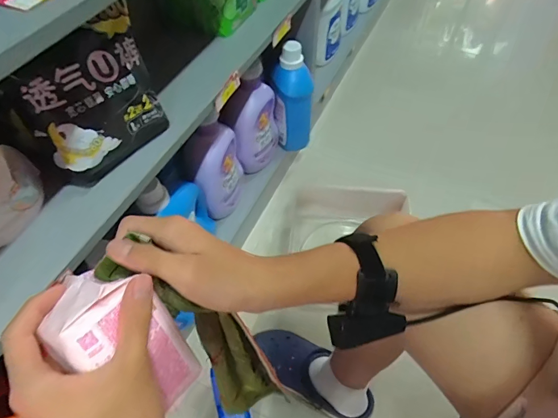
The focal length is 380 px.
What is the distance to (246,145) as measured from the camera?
99.9 cm

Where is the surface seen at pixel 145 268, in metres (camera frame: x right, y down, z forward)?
(-0.102, 0.046, 0.293)

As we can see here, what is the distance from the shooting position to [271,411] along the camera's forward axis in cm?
80.6

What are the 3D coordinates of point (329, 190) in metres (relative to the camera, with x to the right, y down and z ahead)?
(0.136, -0.050, 1.023)

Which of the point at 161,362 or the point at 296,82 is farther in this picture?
the point at 296,82

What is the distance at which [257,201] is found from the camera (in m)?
1.265

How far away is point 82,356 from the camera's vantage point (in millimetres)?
256

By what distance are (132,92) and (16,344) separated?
1.198 ft

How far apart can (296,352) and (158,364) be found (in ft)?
1.910

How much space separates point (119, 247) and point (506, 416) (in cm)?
41.5

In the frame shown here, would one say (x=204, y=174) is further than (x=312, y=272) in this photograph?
Yes

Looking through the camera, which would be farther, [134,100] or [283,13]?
[283,13]

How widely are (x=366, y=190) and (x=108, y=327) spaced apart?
838 millimetres

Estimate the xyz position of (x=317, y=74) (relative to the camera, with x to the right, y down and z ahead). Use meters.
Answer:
(0.151, -0.530, 1.506)

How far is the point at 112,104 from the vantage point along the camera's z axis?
50.2cm

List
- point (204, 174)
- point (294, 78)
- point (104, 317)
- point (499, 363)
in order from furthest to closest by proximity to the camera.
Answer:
point (294, 78), point (204, 174), point (499, 363), point (104, 317)

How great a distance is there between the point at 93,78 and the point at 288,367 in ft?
2.155

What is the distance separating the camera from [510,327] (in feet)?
1.281

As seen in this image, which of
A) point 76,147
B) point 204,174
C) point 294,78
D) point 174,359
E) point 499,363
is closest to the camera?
point 174,359

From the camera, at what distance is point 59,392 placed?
248mm

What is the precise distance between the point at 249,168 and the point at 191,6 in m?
0.429

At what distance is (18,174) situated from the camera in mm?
468

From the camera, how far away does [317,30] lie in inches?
48.06
